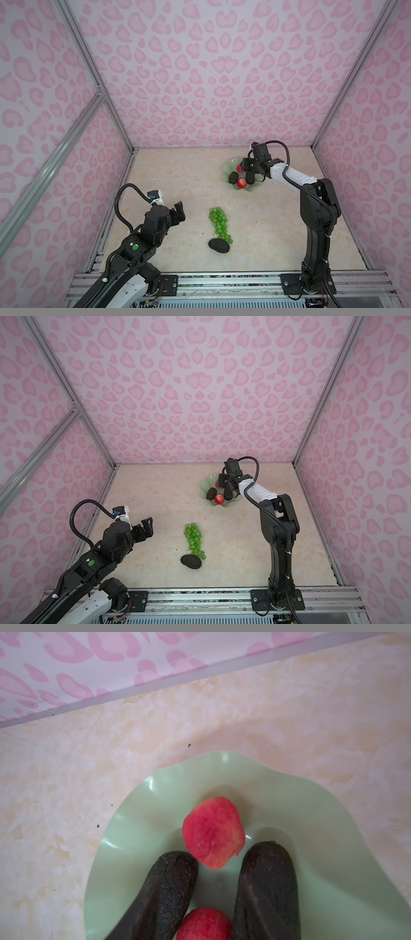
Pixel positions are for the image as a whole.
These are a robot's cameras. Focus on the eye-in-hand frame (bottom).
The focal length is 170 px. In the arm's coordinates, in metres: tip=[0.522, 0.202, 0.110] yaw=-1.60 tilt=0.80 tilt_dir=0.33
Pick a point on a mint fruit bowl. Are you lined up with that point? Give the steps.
Mint fruit bowl: at (140, 818)
Where the gripper would land if lowered vertically: (217, 869)
Error right in the picture ≈ -0.073 m
Error up in the picture ≈ 0.040 m
Picture right, in the arm's axes = (cos(yaw), sin(yaw)) = (cos(-1.60), sin(-1.60)) = (-0.029, -1.000)
Picture up, in the arm's axes = (-sin(yaw), cos(yaw)) = (1.000, -0.029)
Move = error right × picture right + error up × picture up = -0.073 × (-0.029, -1.000) + 0.040 × (1.000, -0.029) = (0.042, 0.072) m
Goal = tip + move = (0.522, 0.202) + (0.042, 0.072) = (0.564, 0.274) m
Distance to move = √(0.042² + 0.072²) = 0.083 m
Lined up (within 0.02 m)? 0.083 ≥ 0.02, so no
